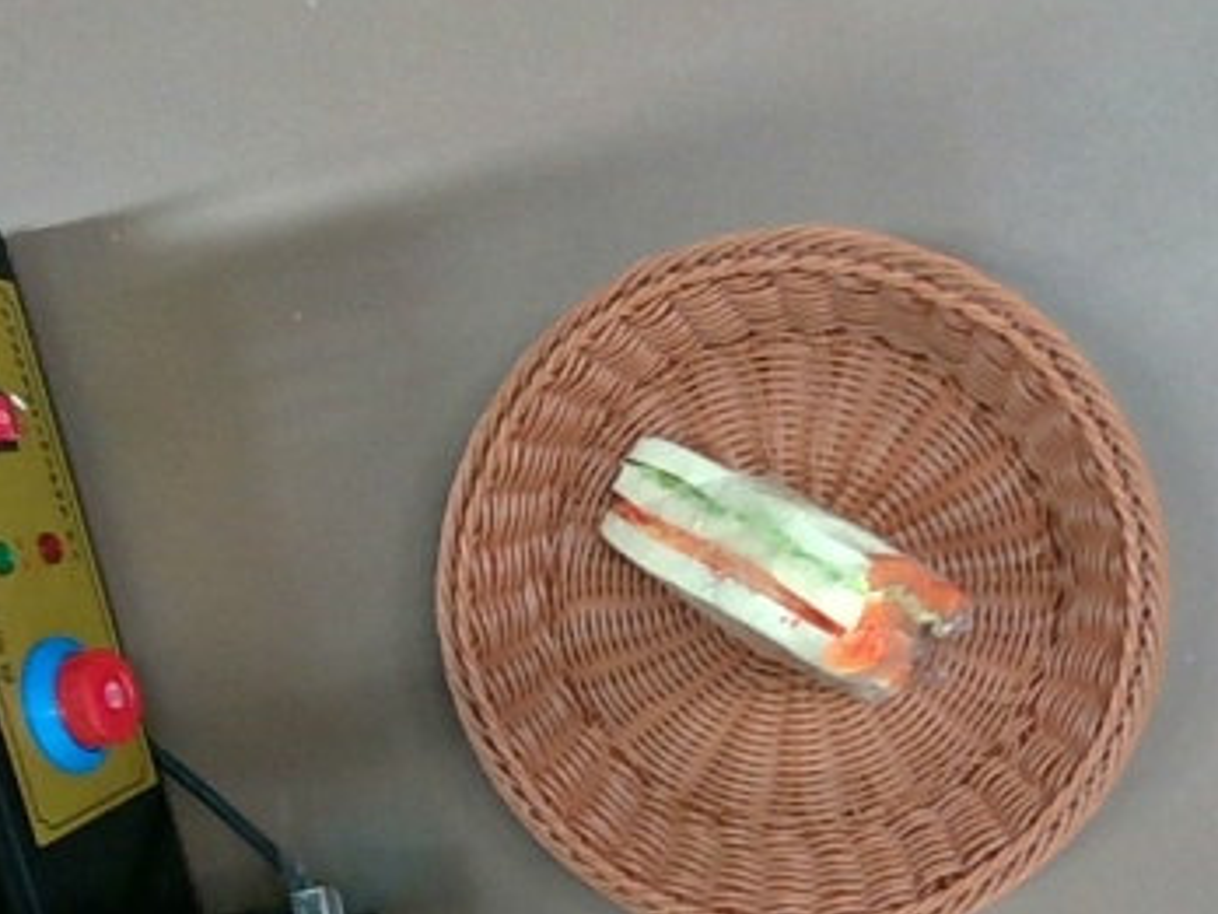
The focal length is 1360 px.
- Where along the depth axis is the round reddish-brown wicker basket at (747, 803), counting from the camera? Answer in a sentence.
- The camera is separated from the round reddish-brown wicker basket at (747, 803) by 60.4 cm.
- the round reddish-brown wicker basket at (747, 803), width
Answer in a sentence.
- Measured across, the round reddish-brown wicker basket at (747, 803) comes to 29.1 cm.
